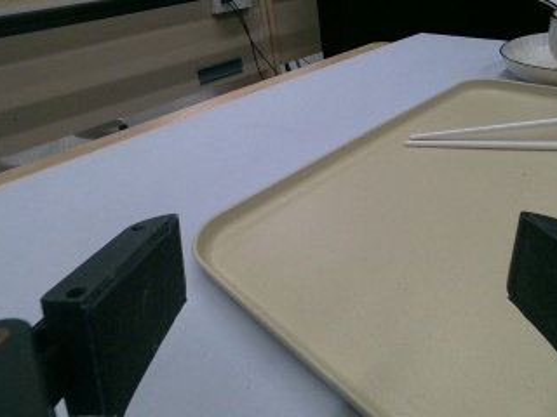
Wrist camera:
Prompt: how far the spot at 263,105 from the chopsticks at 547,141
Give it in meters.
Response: 0.300 m

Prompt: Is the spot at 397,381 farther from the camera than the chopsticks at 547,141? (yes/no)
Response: No.

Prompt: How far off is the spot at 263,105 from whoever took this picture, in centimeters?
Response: Estimated at 46.2 cm.

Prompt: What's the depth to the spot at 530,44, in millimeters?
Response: It's roughly 428 mm from the lens.

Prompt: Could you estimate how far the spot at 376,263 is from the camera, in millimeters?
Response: Depth: 213 mm.

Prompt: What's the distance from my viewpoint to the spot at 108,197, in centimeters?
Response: Somewhere near 32.6 cm.

